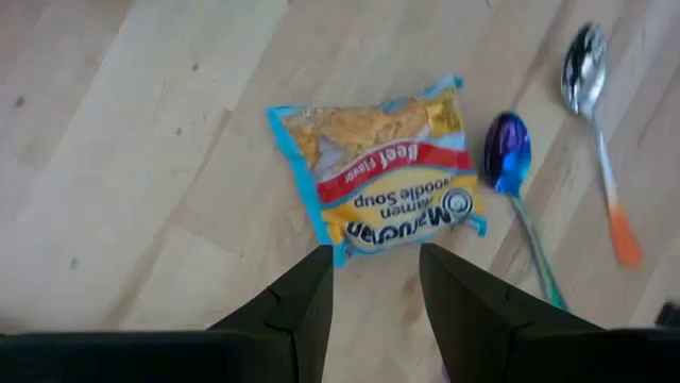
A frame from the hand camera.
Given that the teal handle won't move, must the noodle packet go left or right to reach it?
right
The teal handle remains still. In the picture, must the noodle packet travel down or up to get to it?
down
